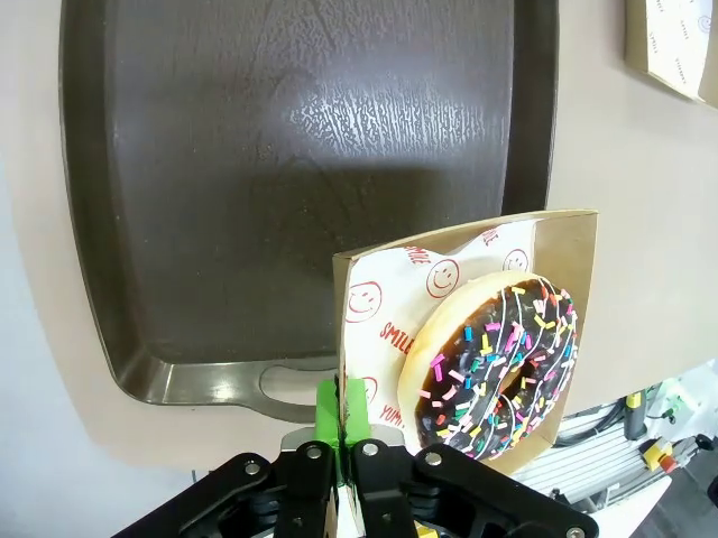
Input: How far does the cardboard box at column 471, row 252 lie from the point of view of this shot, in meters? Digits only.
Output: 0.165
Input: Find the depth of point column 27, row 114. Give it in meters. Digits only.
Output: 0.182
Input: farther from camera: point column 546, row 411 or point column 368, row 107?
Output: point column 368, row 107
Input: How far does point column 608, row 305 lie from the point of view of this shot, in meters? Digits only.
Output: 0.337
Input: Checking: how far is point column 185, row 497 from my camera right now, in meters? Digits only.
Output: 0.079
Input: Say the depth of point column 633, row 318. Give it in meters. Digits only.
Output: 0.355
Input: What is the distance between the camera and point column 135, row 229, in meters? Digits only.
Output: 0.227
